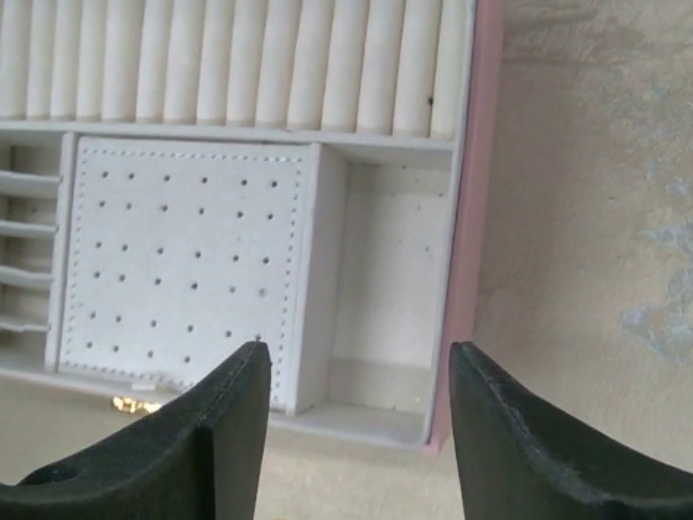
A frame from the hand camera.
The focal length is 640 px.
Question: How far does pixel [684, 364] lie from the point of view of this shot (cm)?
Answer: Estimated at 25.8cm.

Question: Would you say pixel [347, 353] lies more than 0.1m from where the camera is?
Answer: yes

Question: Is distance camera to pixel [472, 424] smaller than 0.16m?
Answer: yes

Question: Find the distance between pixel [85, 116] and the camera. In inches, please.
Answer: I'd estimate 10.4in.

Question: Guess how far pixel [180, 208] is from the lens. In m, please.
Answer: The camera is 0.246m from pixel [180, 208].

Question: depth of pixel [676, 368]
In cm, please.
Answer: Maybe 25.9cm.

